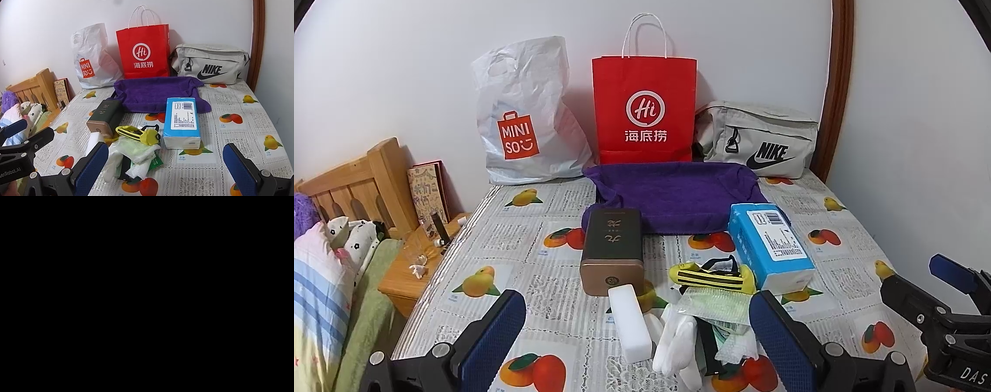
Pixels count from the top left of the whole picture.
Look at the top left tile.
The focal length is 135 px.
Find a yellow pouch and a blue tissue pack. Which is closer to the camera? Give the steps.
Yellow pouch: pixel (139, 134), depth ≈ 30.5 cm
Blue tissue pack: pixel (182, 122), depth ≈ 34.0 cm
Comparison: 30.5 < 34.0
Closer to the camera: yellow pouch
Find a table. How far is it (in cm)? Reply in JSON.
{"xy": [240, 131], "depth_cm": 36.7}
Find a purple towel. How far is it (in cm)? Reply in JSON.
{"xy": [156, 93], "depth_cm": 56.2}
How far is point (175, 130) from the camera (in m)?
0.320
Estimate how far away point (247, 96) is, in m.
0.515
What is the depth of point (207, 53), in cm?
56.2
